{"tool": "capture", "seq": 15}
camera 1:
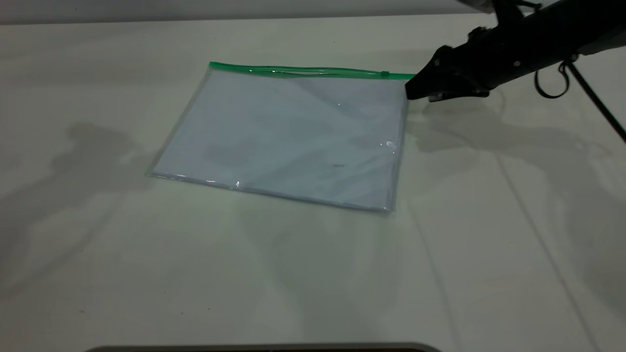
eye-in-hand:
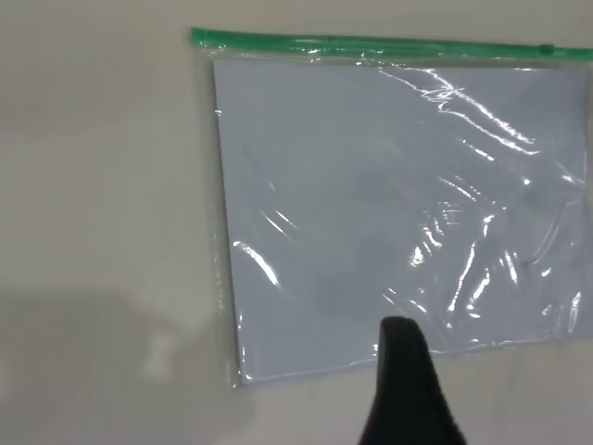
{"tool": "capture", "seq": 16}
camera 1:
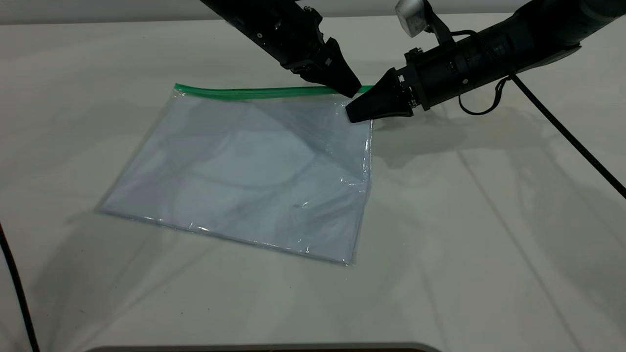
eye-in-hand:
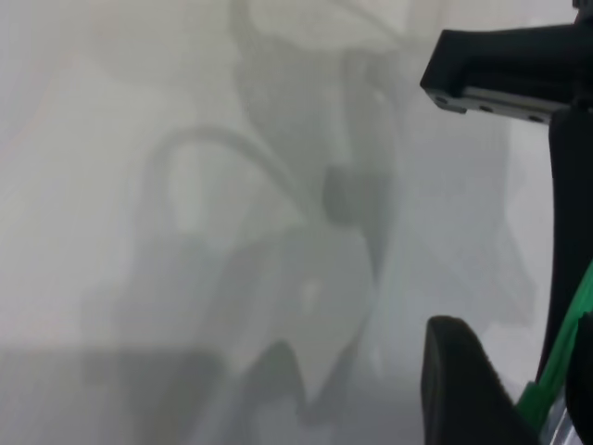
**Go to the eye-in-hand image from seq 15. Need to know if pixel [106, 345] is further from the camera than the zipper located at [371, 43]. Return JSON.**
{"result": false}

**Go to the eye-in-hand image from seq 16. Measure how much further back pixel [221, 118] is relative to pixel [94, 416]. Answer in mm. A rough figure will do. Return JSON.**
{"result_mm": 35}

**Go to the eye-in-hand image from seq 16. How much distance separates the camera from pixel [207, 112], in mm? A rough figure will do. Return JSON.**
{"result_mm": 162}

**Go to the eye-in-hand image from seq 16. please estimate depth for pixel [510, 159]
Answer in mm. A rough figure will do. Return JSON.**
{"result_mm": 213}

